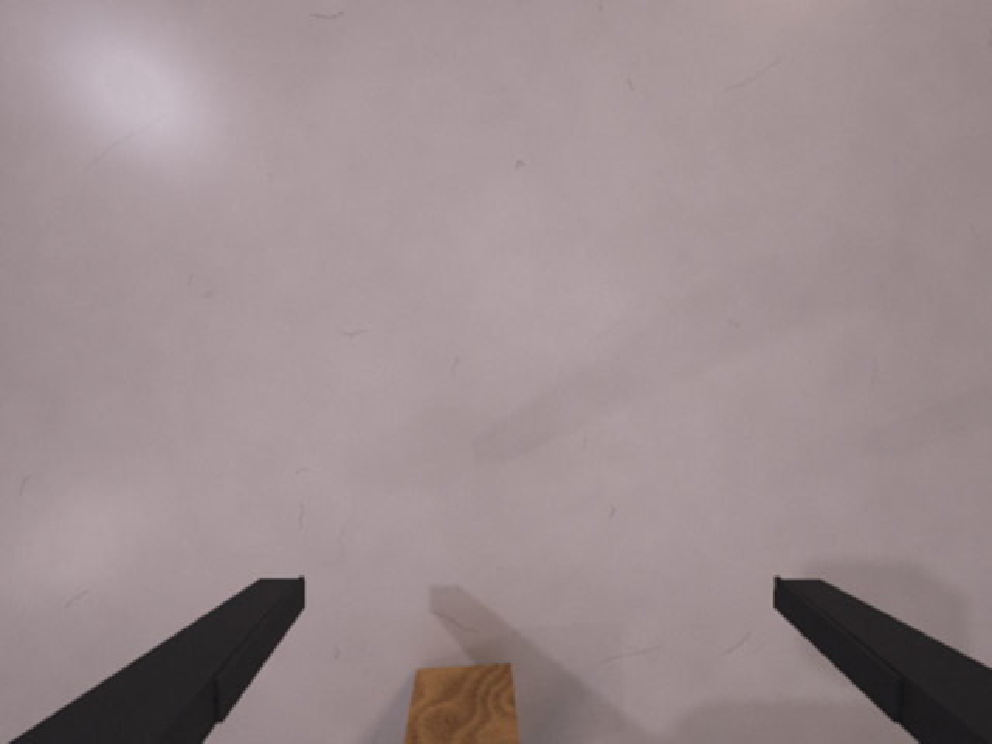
how much distance between gripper fingers and the surface at (247, 140)
Use a full sentence.
Answer:
The Euclidean distance from the gripper fingertips to the surface at (247, 140) is 15.3 centimetres.
how much distance between gripper fingers and the surface at (834, 144)
Use a full sentence.
Answer:
The Euclidean distance from the gripper fingertips to the surface at (834, 144) is 16.1 centimetres.
how much distance between gripper fingers and the surface at (293, 716)
Use a full sentence.
Answer:
The Euclidean distance from the gripper fingertips to the surface at (293, 716) is 11.1 centimetres.
